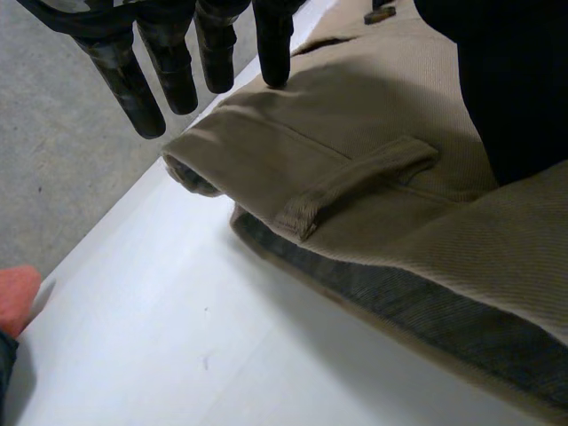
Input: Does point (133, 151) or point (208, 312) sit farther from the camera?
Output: Point (133, 151)
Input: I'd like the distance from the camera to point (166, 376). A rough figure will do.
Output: 19 cm
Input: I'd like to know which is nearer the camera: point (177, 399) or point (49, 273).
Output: Point (177, 399)
